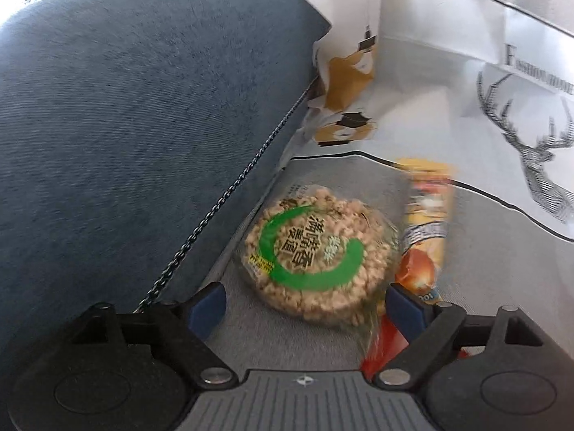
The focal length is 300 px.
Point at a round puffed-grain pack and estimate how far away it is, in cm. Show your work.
Location: (319, 253)
Edge pixels: (249, 231), (390, 279)
Apparent size = sqrt((390 - 249)**2 + (279 - 231)**2) = 149 px
True size ~ 8.3 cm
Distance = focal length * true size / apparent size = 300 * 8.3 / 149 = 16.7 cm
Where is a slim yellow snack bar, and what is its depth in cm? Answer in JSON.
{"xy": [428, 209], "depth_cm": 17.9}
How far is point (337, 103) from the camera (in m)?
0.330
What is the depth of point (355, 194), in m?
0.228
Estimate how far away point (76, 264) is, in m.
0.079
